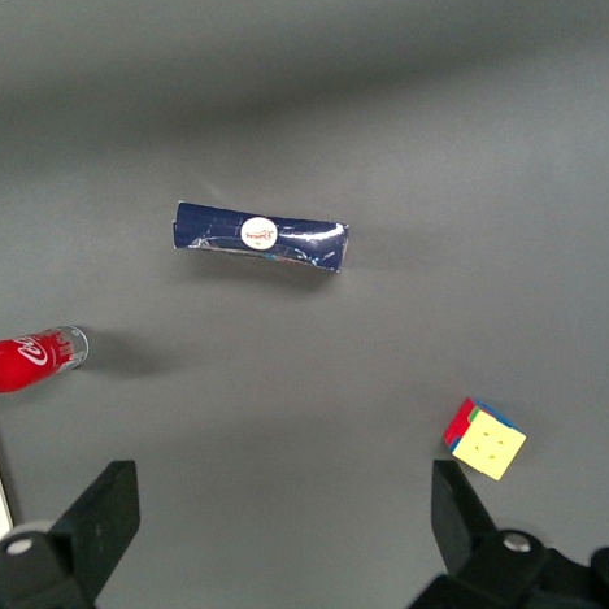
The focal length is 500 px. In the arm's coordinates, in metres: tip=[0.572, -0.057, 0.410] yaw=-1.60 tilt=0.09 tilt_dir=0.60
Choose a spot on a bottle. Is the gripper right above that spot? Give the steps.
Bottle: at (9, 365)
Going straight down, the gripper lands at: (323, 322)
Offset right in the picture ~ -0.292 m
Offset up in the picture ~ -0.024 m
Picture right, in the arm's axes = (cos(yaw), sin(yaw)) = (cos(-1.60), sin(-1.60)) = (-0.029, -1.000)
Picture up, in the arm's axes = (-sin(yaw), cos(yaw)) = (1.000, -0.029)
Move = offset right * picture right + offset up * picture up = -0.292 * (-0.029, -1.000) + (-0.024) * (1.000, -0.029) = (-0.016, 0.293) m
Target = tip + move = (0.572, -0.057) + (-0.016, 0.293) = (0.556, 0.236) m
Length of the move = sqrt((-0.016)**2 + 0.293**2) = 0.293 m
Lined up (within 0.02 m)? 0.293 >= 0.02, so no
